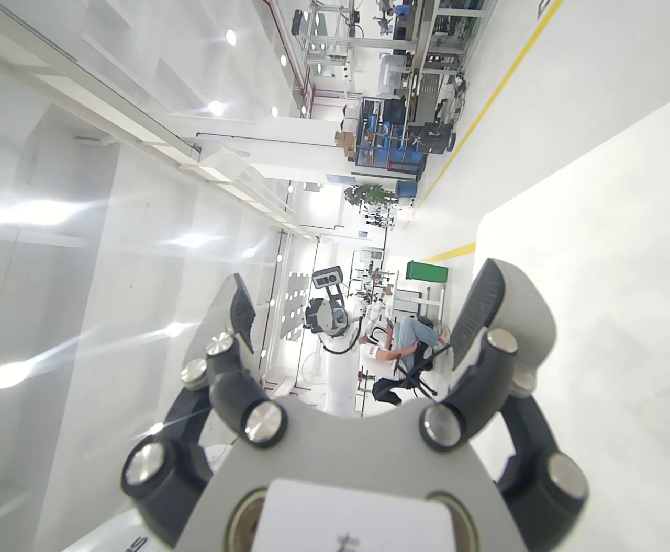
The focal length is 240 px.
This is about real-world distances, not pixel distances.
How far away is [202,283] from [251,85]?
15.218 ft

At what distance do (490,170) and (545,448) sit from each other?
2.560m

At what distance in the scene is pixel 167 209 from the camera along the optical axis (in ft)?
14.097

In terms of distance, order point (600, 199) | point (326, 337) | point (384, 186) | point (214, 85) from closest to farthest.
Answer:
1. point (600, 199)
2. point (326, 337)
3. point (214, 85)
4. point (384, 186)

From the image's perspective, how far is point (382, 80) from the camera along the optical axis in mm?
3800

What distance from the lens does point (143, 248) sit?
3.889 metres

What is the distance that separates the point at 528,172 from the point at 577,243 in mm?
1592

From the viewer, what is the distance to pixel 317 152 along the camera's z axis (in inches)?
216.16

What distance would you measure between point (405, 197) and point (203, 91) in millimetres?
4736

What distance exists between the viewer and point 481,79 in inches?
104.79

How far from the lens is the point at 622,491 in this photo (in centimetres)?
24.4

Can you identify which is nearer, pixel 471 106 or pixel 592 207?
pixel 592 207

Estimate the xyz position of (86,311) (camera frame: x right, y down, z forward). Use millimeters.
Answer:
(-3637, 721, 3164)

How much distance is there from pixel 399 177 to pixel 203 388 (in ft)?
19.668

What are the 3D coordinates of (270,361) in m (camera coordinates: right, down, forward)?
(-2.518, 3.113, 6.964)

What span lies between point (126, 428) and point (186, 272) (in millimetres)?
2574

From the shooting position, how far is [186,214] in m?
4.619

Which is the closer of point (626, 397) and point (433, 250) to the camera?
point (626, 397)

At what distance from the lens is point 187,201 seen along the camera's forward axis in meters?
4.673

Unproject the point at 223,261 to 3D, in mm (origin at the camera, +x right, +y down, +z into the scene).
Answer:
(-3077, 69, 5433)

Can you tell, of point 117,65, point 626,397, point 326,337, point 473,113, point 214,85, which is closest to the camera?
point 626,397

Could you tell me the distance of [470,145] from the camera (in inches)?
107.82

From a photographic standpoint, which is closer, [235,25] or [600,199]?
[600,199]
